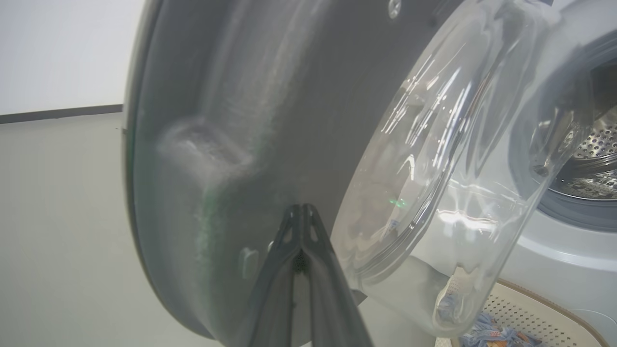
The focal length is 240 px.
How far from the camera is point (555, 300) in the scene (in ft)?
1.46

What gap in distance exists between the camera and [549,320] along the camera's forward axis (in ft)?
1.43

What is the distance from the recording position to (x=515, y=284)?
481mm

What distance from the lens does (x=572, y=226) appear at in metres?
0.38

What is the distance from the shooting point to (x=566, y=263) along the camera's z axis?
1.329ft

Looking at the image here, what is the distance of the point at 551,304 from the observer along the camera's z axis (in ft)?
1.43

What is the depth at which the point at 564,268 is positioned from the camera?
41.0cm

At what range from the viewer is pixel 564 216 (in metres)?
0.38

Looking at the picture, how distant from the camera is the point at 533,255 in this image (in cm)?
43.4
